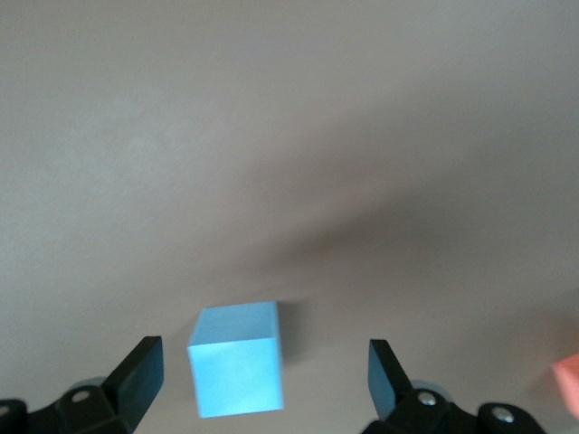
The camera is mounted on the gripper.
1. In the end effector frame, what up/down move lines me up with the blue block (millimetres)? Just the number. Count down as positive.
38
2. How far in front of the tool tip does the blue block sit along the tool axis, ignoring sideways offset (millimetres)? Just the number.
72
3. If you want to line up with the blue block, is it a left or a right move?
left
